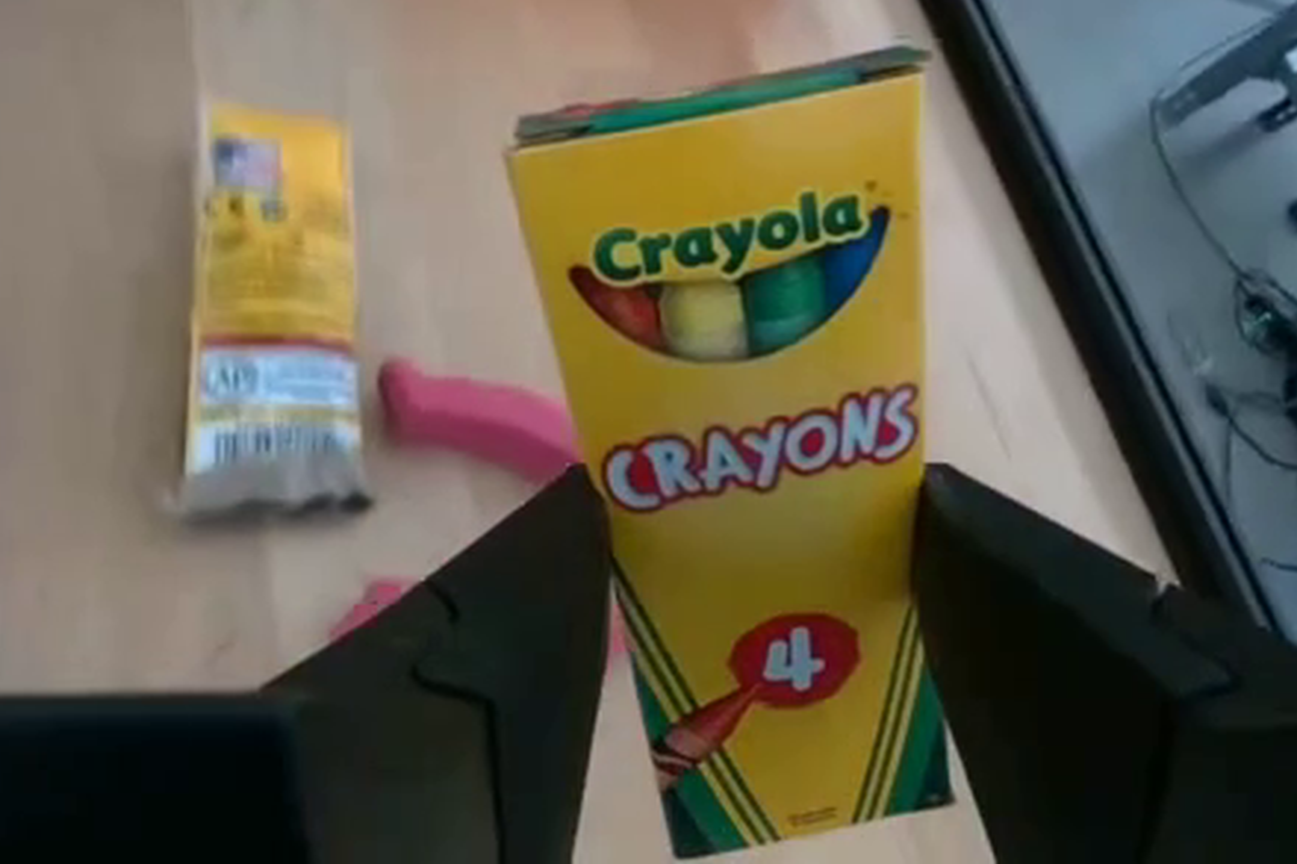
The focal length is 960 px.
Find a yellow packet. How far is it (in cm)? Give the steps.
Position in the image: (269, 455)
Endpoints: (195, 311), (354, 304)
Size in the image = sqrt((354 - 195)^2 + (311 - 304)^2) = 159 px
Physical size ≈ 3.2 cm
Distance = focal length * physical size / size in the image = 960 * 3.2 / 159 = 19.3 cm
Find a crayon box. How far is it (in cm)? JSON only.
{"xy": [714, 201], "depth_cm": 8.6}
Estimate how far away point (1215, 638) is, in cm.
6.6
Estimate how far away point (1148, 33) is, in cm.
270.5
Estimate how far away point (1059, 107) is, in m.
2.28
